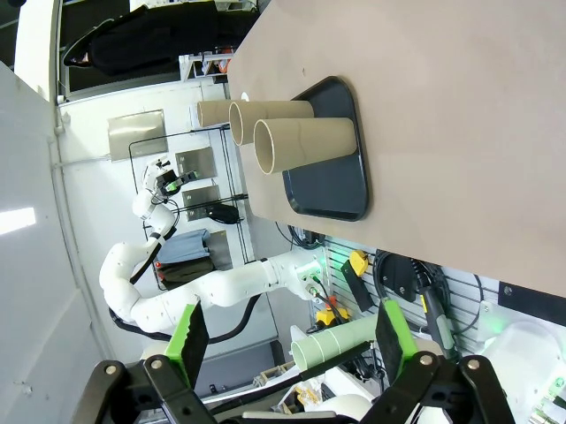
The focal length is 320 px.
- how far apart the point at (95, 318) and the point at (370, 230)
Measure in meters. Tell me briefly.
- The distance from the point at (95, 318) to the point at (370, 230) is 4.40 m.
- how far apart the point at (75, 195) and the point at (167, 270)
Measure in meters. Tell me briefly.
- The distance from the point at (75, 195) to the point at (167, 270) is 1.65 m.
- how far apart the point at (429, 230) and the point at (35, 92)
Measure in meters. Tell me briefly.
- The distance from the point at (429, 230) to the point at (35, 92) is 4.24 m.
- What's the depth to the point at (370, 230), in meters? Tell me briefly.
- The range from the camera to the point at (370, 230) is 0.55 m.
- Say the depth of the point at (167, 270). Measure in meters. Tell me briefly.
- The point at (167, 270) is at a depth of 3.99 m.
